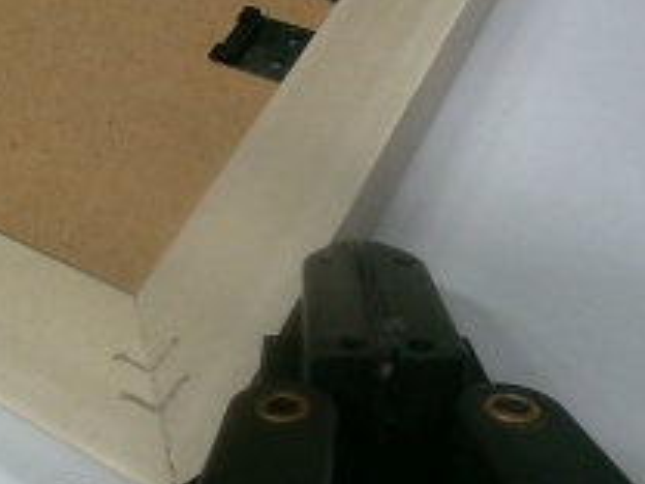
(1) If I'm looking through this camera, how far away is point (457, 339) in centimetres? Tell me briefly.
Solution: Close to 7.5 centimeters.
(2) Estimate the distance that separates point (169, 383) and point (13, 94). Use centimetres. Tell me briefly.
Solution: Approximately 9.2 centimeters.
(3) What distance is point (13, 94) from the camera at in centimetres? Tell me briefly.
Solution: It's roughly 15.0 centimeters from the lens.
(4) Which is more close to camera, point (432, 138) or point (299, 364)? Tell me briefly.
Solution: I'd say point (299, 364).
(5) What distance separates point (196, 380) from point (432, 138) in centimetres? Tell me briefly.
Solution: The distance is about 6.1 centimeters.
